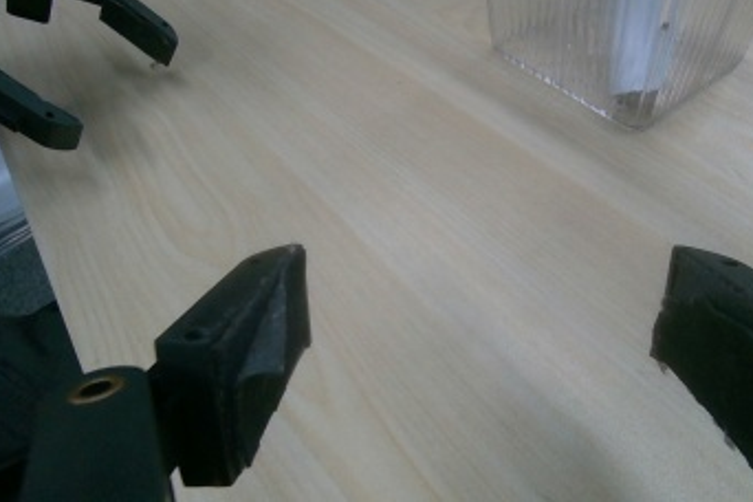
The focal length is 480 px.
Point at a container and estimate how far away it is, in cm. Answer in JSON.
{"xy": [630, 38], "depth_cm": 17.9}
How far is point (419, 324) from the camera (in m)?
0.172
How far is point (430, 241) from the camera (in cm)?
19.2
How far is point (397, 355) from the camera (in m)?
0.166
